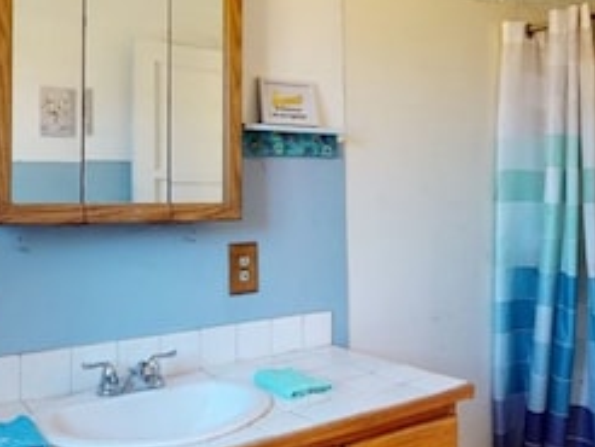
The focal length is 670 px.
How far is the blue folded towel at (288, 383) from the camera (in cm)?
151.0
